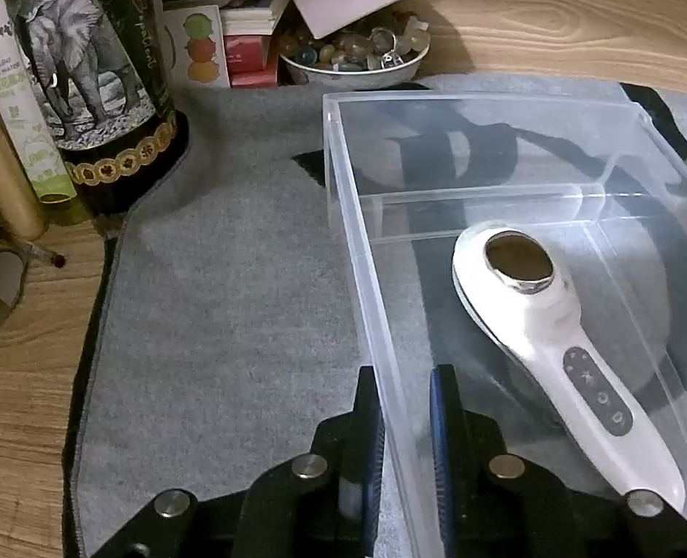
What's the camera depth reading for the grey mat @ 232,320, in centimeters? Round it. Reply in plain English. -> From the look of it, the grey mat @ 232,320 is 20 cm from the camera.
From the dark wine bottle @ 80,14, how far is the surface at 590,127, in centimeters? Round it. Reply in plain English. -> As the crow flies, the dark wine bottle @ 80,14 to the surface at 590,127 is 24 cm.
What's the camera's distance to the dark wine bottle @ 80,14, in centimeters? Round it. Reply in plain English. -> Along the camera's viewing axis, the dark wine bottle @ 80,14 is 14 cm out.
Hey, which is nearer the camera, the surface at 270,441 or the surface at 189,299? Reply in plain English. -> Comparing how far the surface at 270,441 and the surface at 189,299 are from the camera, the nearer is the surface at 270,441.
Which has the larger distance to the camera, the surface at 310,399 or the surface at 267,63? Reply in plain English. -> Of the surface at 310,399 and the surface at 267,63, the camera is farther from the surface at 267,63.
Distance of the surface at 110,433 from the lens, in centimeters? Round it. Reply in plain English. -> The scene depth at the surface at 110,433 is 17 cm.
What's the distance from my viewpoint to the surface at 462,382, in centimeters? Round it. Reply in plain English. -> The surface at 462,382 is at a depth of 18 cm.
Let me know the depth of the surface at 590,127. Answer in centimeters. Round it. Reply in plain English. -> The distance from the camera to the surface at 590,127 is 19 cm.
